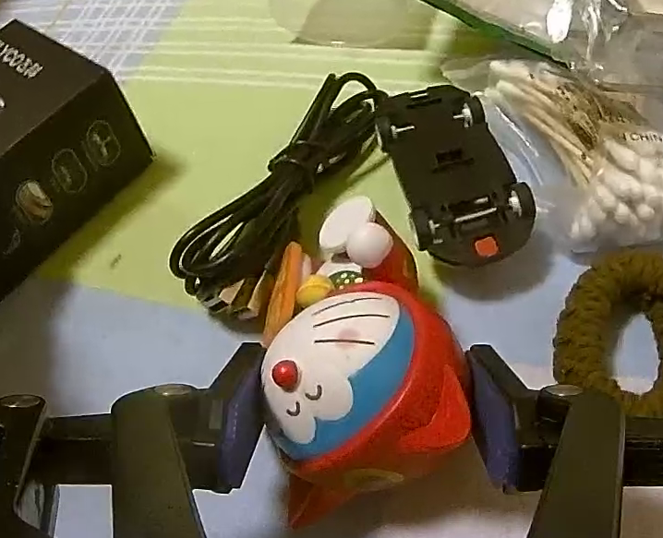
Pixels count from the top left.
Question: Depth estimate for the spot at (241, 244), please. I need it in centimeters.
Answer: Maybe 19.4 cm.

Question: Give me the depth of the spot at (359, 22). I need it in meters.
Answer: It's 0.271 m away.

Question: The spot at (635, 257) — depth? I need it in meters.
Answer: About 0.166 m.

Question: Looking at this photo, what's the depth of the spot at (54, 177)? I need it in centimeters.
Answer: I'd say 20.8 cm.

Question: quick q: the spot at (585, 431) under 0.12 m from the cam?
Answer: Yes

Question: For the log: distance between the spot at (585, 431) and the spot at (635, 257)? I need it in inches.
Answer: I'd say 3.8 in.

